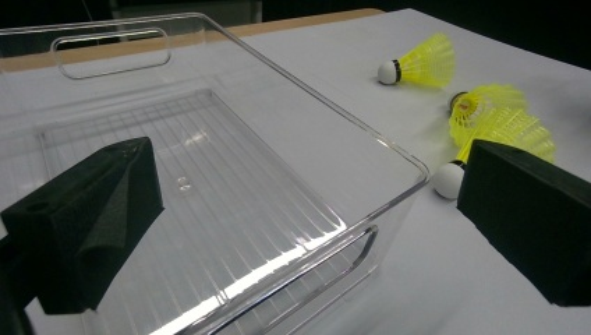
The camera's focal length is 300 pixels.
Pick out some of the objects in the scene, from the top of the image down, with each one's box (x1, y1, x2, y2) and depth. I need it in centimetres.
- clear plastic bin: [0, 14, 429, 335]; 22.0 cm
- yellow shuttlecock: [378, 32, 456, 88]; 35.6 cm
- yellow shuttlecock: [449, 84, 528, 147]; 28.2 cm
- yellow shuttlecock: [431, 107, 556, 200]; 23.5 cm

